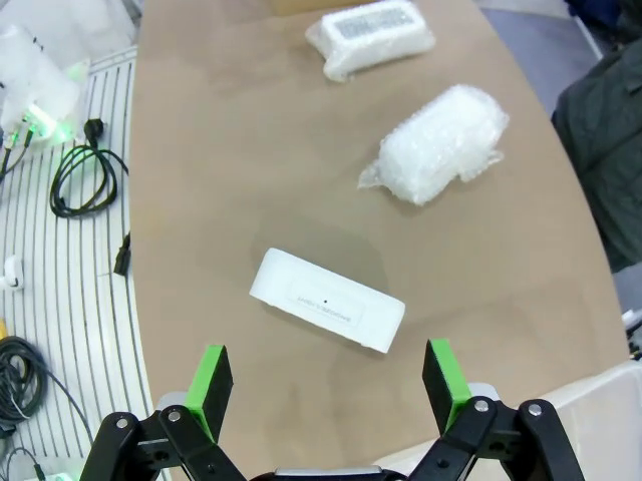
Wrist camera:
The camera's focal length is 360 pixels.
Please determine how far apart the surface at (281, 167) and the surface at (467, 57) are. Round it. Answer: approximately 34cm
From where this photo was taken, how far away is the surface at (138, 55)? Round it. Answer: approximately 48cm
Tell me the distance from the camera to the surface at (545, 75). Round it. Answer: approximately 169cm
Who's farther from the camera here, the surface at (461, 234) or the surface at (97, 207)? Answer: the surface at (97, 207)
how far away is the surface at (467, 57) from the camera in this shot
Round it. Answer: approximately 48cm
